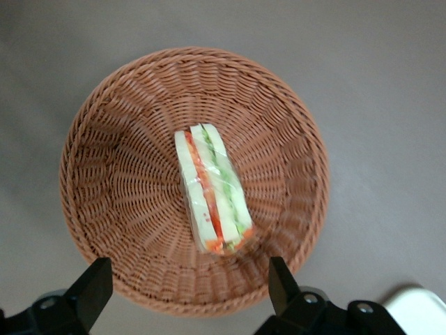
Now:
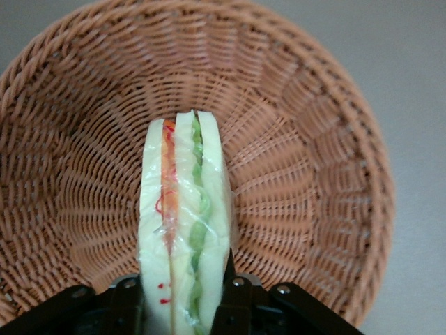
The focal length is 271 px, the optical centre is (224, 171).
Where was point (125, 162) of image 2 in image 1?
[156, 161]
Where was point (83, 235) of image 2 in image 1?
[134, 214]
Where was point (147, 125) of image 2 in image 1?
[167, 134]
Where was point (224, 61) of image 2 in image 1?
[210, 85]
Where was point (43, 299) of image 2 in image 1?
[117, 257]
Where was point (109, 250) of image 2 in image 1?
[155, 220]
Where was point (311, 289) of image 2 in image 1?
[291, 223]
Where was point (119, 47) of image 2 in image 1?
[144, 86]
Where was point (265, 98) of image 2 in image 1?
[240, 104]
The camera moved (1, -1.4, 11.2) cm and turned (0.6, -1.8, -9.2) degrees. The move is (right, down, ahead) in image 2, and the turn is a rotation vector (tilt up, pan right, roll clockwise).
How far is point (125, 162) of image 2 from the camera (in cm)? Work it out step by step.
Match in image 1: (156, 161)
Lens distortion: small
With the camera's turn undone = (156, 161) rotated by (-0.6, 1.8, 9.2) degrees = (167, 154)
Disparity in x = 167 - 125 = 42 px
Pixels from centre = 167 - 224 = -57 px
Depth = (focal length * move right - pixels from centre * move ahead) / disparity = (271 * 1 - (-57) * 11.2) / 42 = (271 - (-638.4)) / 42 = 909.4 / 42 = 21.7 cm
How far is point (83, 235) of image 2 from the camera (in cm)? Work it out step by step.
Match in image 1: (134, 214)
Lens distortion: small
With the camera's turn undone = (134, 214) rotated by (-0.6, 1.8, 9.2) degrees = (137, 202)
Disparity in x = 137 - 83 = 54 px
Pixels from centre = 137 - 224 = -87 px
Depth = (focal length * move right - pixels from centre * move ahead) / disparity = (271 * 1 - (-87) * 11.2) / 54 = (271 - (-974.4)) / 54 = 1245.4 / 54 = 23.1 cm
